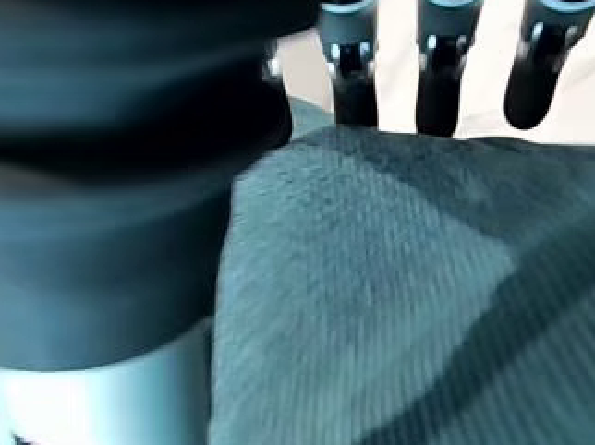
real distance pixel [529, 410] to pixel [165, 183] - 0.07 metres
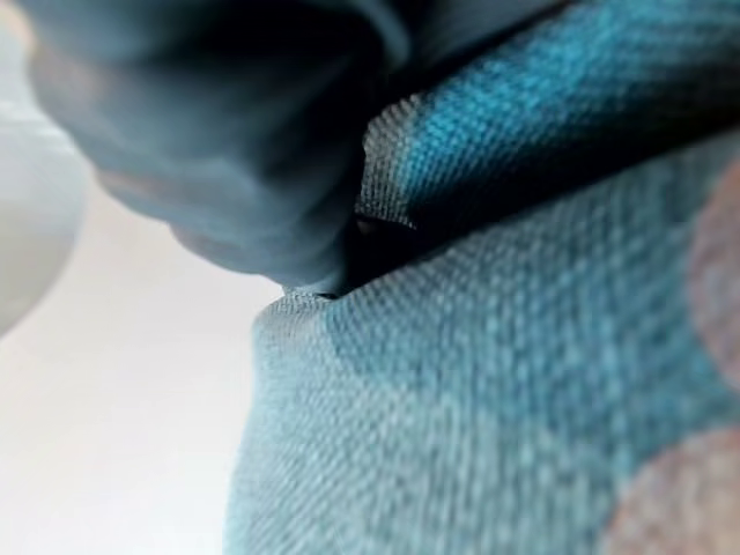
real distance pixel [577, 338] to pixel [272, 213] - 0.06 metres
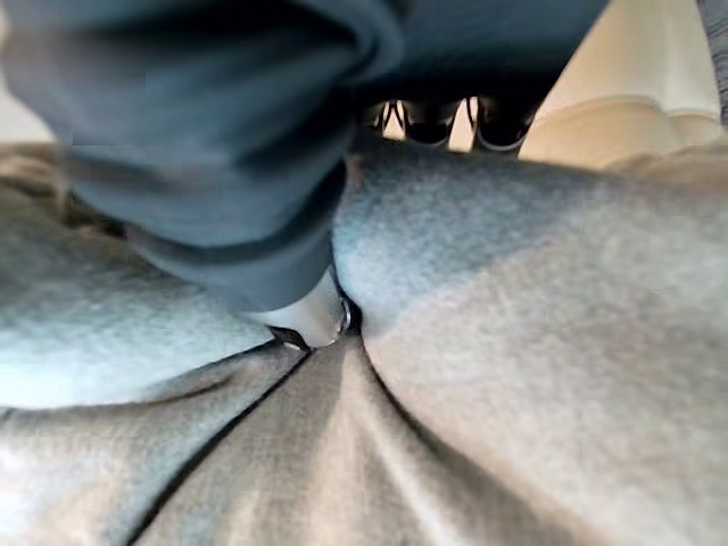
real distance pixel [192, 262] to pixel [113, 163] - 0.02 metres
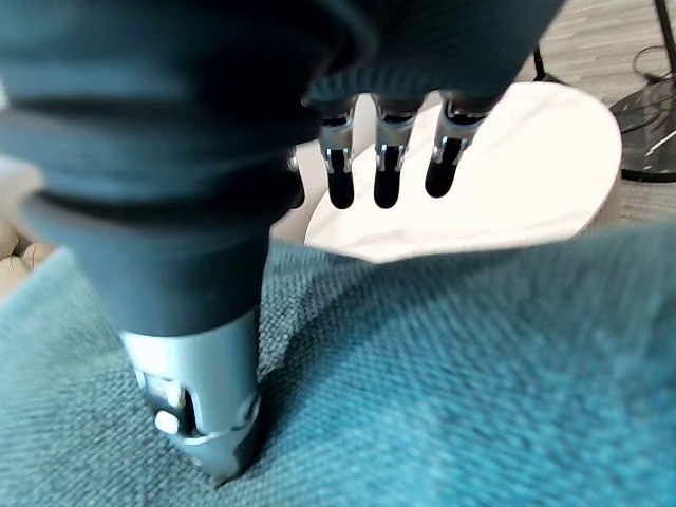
real distance pixel [495, 305] to pixel [439, 376] - 0.02 metres
